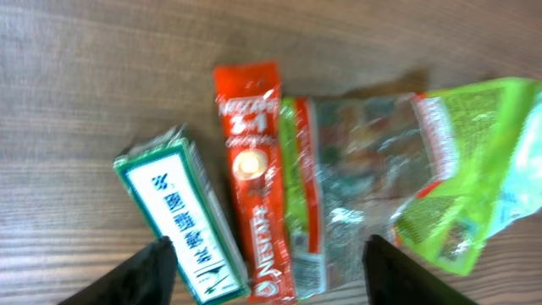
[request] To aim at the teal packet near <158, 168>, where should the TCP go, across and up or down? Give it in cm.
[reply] left 4.7 / up 1.5
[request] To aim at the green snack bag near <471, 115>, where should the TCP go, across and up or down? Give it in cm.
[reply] right 11.8 / up 2.2
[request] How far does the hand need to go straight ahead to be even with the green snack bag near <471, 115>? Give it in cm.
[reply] 8.3
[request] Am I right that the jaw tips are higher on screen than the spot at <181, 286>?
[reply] yes
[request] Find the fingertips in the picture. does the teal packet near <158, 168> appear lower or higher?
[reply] higher
